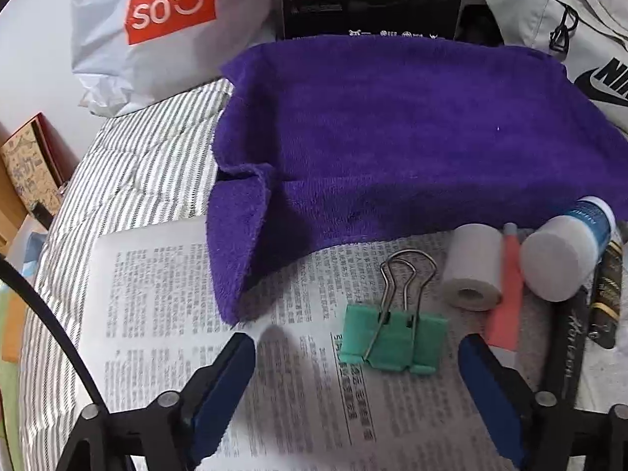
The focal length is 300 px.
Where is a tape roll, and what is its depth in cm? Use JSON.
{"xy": [473, 272], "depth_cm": 11.8}
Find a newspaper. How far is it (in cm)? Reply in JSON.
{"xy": [283, 406], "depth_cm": 11.2}
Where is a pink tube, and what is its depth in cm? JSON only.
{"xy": [506, 304], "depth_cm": 12.7}
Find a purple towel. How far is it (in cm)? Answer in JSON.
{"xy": [411, 136], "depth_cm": 19.5}
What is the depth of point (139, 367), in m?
0.112
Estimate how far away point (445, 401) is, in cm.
11.4
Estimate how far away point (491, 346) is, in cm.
11.7
